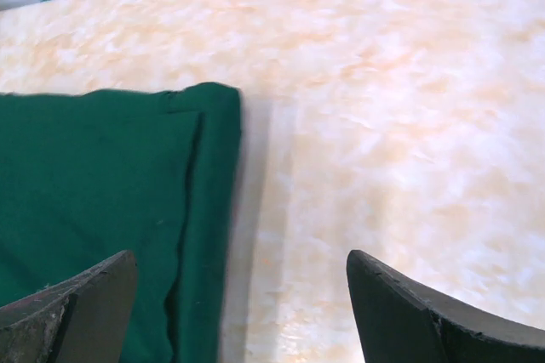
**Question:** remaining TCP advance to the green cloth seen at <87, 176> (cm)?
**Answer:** 18.3 centimetres.

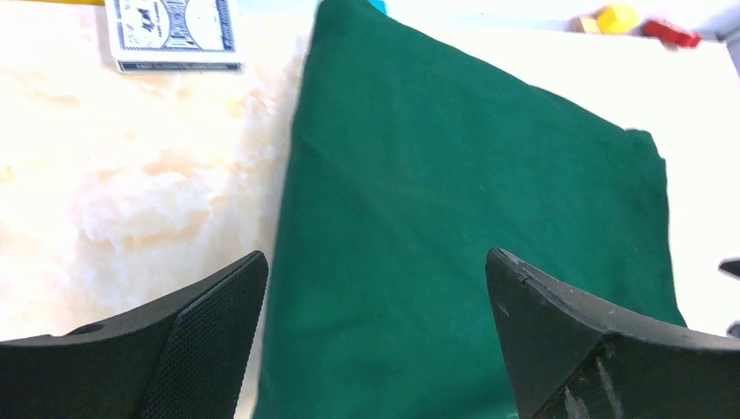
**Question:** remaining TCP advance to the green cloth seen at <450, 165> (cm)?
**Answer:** 13.1 centimetres.

